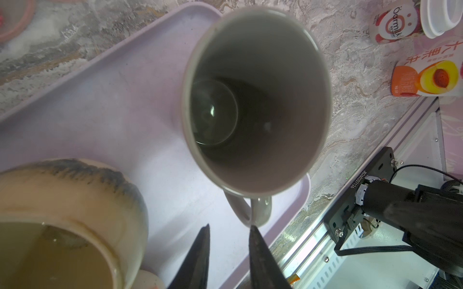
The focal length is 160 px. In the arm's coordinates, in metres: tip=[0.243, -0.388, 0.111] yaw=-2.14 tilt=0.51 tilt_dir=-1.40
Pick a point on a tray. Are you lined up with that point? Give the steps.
Tray: pixel (105, 115)
Spot straight below the gripper: (195, 179)
Gap right in the image ≈ -0.078 m
Gap up in the image ≈ 0.066 m
Image right, in the arm's axes = (cos(yaw), sin(yaw)) = (cos(-2.14), sin(-2.14)) = (-0.539, -0.842)
Image up, in the arm's axes = (-sin(yaw), cos(yaw)) = (0.842, -0.539)
Move = gap right × image right + gap up × image up = -0.078 × (-0.539, -0.842) + 0.066 × (0.842, -0.539) = (0.098, 0.030) m
Goal = tip + move = (0.243, -0.388) + (0.098, 0.030) = (0.341, -0.358) m
Length of the move = √(0.098² + 0.030²) = 0.102 m
Lined up (within 0.02 m)? 0.102 ≥ 0.02, so no
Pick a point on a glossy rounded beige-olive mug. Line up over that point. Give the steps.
Glossy rounded beige-olive mug: pixel (74, 217)
Spot straight below the gripper: (195, 179)
Gap right in the image ≈ -0.071 m
Gap up in the image ≈ 0.021 m (measured parallel to the ground, though from here the point appears below the landing spot)
Image right, in the arm's axes = (cos(yaw), sin(yaw)) = (cos(-2.14), sin(-2.14)) = (-0.539, -0.842)
Image up, in the arm's axes = (-sin(yaw), cos(yaw)) = (0.842, -0.539)
Move = gap right × image right + gap up × image up = -0.071 × (-0.539, -0.842) + 0.021 × (0.842, -0.539) = (0.056, 0.048) m
Goal = tip + move = (0.243, -0.388) + (0.056, 0.048) = (0.299, -0.340) m
Length of the move = √(0.056² + 0.048²) = 0.074 m
Already lined up (within 0.02 m)? 0.074 ≥ 0.02, so no
